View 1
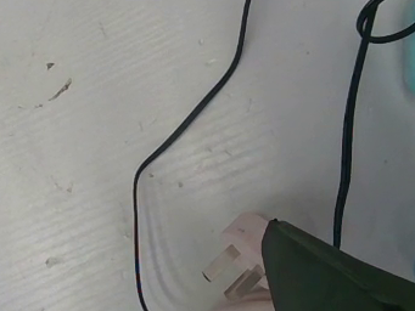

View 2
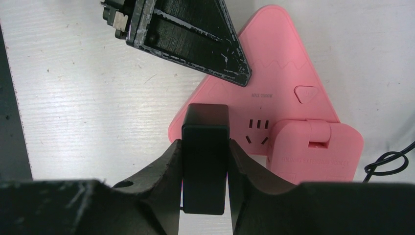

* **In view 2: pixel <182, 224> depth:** 228 millimetres
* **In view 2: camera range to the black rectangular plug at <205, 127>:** 135 millimetres
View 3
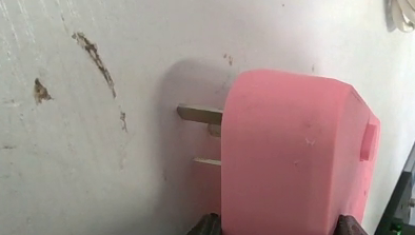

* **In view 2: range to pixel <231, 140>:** 139 millimetres
